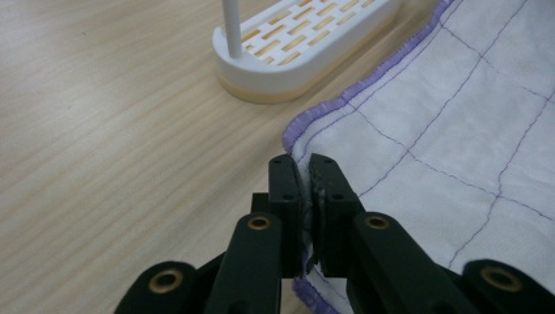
(1) How far does the camera sit from the spot at x=516, y=259 in inches? A rough figure will do. Number only.
Solution: 4
(2) What's the distance between the cloth at x=458, y=131 and the spot at x=198, y=90 in inches? A rough figure will do. Number only.
Solution: 6
